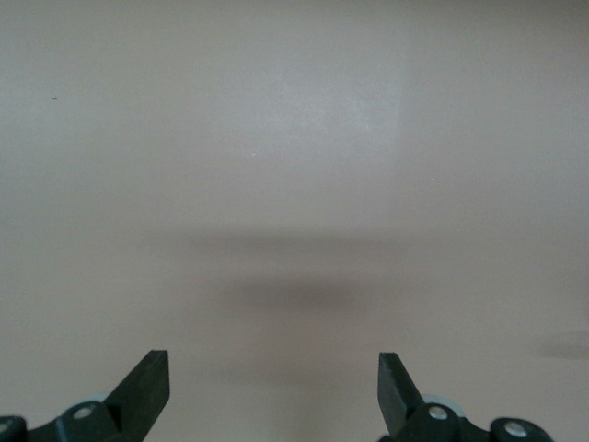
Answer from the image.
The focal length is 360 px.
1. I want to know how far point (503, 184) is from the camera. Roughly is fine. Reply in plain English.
Point (503, 184) sits 21 in from the camera.
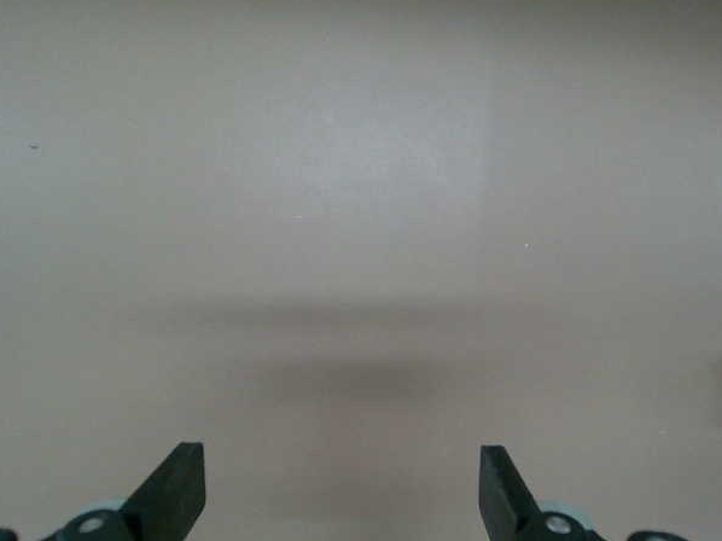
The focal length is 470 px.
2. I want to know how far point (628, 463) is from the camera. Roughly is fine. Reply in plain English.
Point (628, 463) sits 23 in from the camera.
